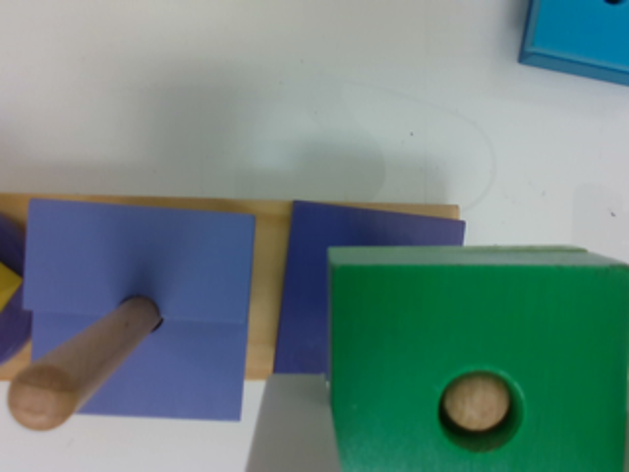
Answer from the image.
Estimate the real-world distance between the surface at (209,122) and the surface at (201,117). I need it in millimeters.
Close to 5 millimeters.
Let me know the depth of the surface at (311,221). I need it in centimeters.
Depth: 27.2 centimeters.
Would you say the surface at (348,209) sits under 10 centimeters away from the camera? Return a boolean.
false
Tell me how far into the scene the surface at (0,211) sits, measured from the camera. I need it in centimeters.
It's 27.3 centimeters away.
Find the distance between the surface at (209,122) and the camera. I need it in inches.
Around 11.8 inches.
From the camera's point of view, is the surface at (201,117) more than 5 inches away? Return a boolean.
true
